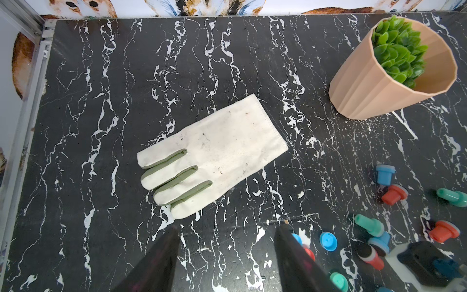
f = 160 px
Q1. If this photo were flipped upside down, would the potted plant at <372, 88> appear above the white gardening glove at <224, 147>?
A1. no

Q2. If the white gardening glove at <224, 147> and the blue cap at <328, 240> were packed into a tray keeping their left-to-right order from the photo, which end would the white gardening glove at <224, 147> go in, right or left?
A2. left

Q3. Suppose a fan blew on the potted plant at <372, 88> from the side that faces away from the centre of the picture. Which way would it get pushed, right or left?
A3. left

Q4. For an observer opposite the camera and looking at it, does the white gardening glove at <224, 147> appear to the left of the potted plant at <372, 88>?
A4. no

Q5. Using top-left origin pixel coordinates, which of the potted plant at <372, 88> or the blue cap at <328, 240> has the minimum vertical coordinate?
A5. the potted plant

